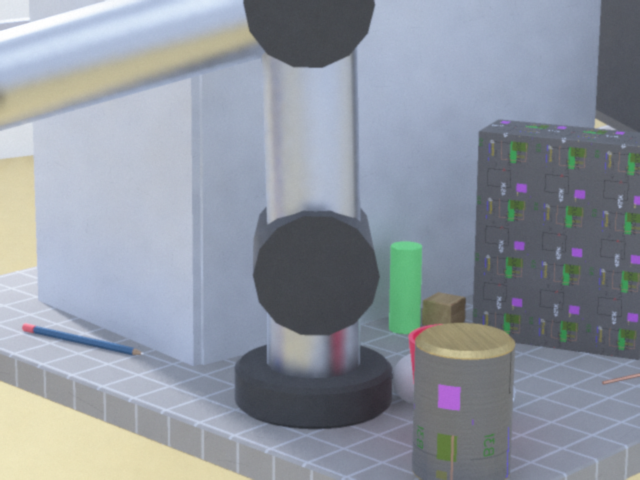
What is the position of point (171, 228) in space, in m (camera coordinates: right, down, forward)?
(-0.130, -0.010, 1.639)

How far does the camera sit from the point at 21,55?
4.836ft

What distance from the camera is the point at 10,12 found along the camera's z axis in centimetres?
543.2

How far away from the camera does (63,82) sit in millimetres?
1473

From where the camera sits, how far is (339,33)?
1.427 m

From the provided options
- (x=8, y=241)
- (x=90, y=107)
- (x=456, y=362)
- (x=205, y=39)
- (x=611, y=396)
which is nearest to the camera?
(x=456, y=362)

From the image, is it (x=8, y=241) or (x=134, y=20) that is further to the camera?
(x=8, y=241)

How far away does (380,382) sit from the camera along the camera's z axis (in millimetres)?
1521

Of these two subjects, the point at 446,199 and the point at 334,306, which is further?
the point at 446,199

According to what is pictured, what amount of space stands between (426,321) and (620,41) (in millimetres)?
568

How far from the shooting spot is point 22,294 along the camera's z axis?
1850 mm

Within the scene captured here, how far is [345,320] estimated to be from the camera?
1488mm

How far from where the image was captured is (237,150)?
1.626 metres

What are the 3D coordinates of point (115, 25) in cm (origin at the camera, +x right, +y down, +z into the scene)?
(-16.0, -16.7, 146.2)

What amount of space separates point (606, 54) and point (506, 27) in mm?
429

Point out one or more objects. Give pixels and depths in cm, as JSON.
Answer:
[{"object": "cylinder", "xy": [405, 287], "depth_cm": 172.8}, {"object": "pencil", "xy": [81, 340], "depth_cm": 170.0}]

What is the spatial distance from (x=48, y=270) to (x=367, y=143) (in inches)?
13.30

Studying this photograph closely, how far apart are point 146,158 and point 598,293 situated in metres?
0.420
